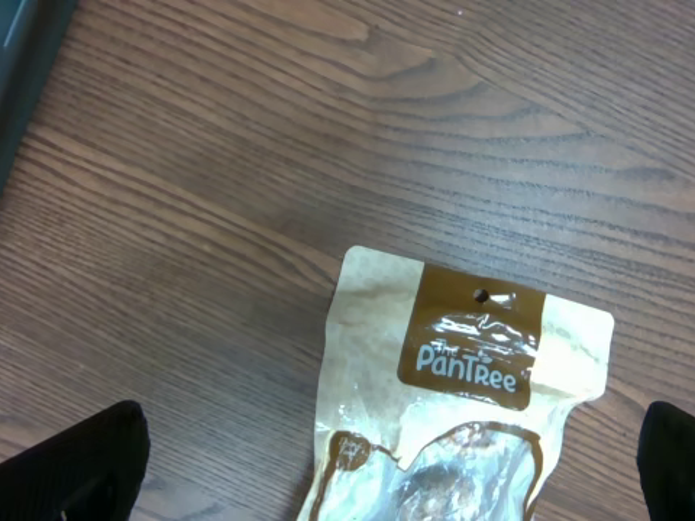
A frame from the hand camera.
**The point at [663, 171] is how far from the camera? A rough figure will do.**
The distance from the camera to the point at [663, 171] is 25 cm.

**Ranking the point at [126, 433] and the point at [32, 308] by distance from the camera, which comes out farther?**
Seen from the camera, of the point at [126, 433] and the point at [32, 308] the further one is the point at [32, 308].

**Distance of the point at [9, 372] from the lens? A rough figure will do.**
The camera's distance to the point at [9, 372] comes out to 29 cm.

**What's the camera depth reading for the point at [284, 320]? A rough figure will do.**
The camera is separated from the point at [284, 320] by 27 cm.

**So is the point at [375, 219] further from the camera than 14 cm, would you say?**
Yes

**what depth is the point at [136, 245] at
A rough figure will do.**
Seen from the camera, the point at [136, 245] lies at a depth of 27 cm.

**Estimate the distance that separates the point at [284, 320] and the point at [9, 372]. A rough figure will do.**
distance from the point at [284, 320] to the point at [9, 372] is roughly 16 cm

